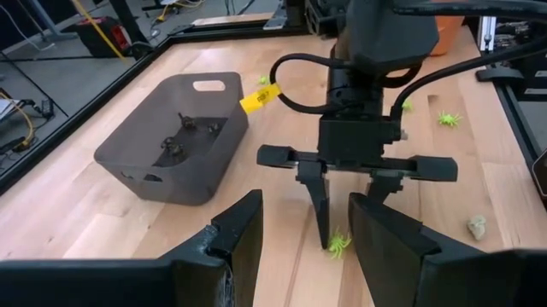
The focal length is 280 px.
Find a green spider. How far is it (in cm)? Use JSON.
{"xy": [339, 244], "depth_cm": 27.4}
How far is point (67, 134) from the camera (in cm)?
53.7
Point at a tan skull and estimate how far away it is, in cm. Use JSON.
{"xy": [477, 226], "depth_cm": 25.6}
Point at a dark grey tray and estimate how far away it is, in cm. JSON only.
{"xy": [171, 136], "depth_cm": 45.7}
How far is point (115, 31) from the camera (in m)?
3.23
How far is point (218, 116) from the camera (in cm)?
47.4
